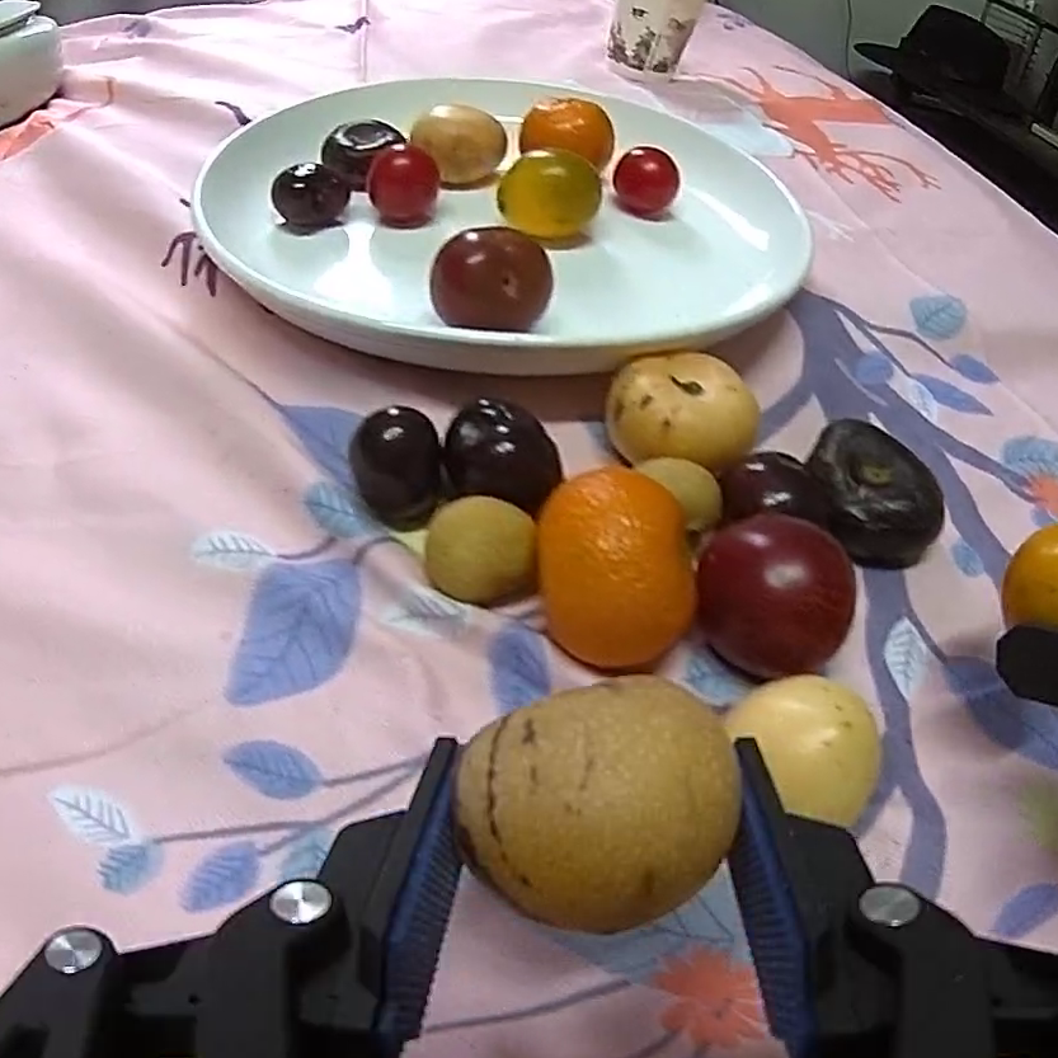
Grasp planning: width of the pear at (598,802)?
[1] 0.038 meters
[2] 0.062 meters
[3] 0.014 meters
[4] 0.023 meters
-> 1
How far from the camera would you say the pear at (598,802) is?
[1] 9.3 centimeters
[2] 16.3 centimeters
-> 1
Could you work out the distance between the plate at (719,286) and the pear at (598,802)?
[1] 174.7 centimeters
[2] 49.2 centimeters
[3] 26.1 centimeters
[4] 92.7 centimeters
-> 3
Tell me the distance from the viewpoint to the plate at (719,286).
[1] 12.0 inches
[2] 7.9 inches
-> 1
